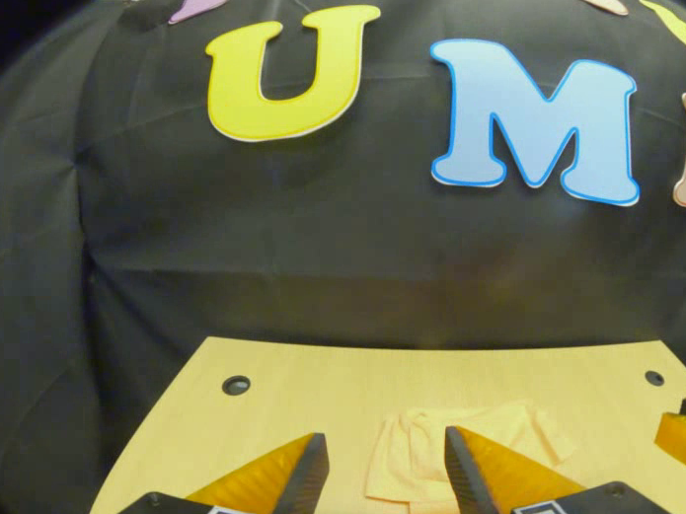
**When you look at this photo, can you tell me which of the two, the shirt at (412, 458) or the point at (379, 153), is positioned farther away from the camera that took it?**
The point at (379, 153).

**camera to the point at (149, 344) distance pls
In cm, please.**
Around 77.7 cm.

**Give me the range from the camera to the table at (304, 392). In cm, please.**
The camera is 51.8 cm from the table at (304, 392).

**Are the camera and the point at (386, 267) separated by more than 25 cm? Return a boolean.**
true

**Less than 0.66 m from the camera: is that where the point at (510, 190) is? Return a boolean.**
true

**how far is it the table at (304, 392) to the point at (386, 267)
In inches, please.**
Roughly 11.8 in in a straight line.

